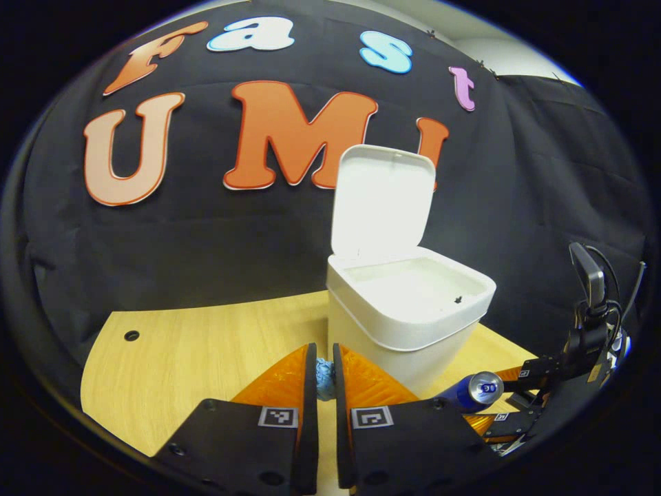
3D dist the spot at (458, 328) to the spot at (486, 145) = 82.1 cm
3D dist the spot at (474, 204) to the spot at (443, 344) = 72.9 cm
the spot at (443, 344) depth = 23.1 cm
